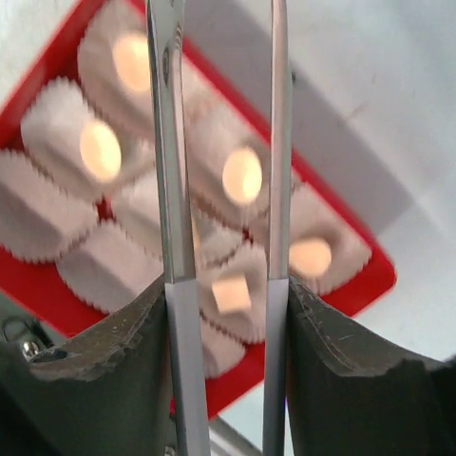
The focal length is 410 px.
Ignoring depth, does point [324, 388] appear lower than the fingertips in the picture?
Yes.
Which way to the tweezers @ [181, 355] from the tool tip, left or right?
Pretty sure it's left.
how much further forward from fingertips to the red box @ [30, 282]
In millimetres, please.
Around 78 mm forward.
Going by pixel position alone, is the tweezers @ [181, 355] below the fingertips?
Yes.
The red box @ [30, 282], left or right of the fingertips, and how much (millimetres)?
About 144 mm to the left.
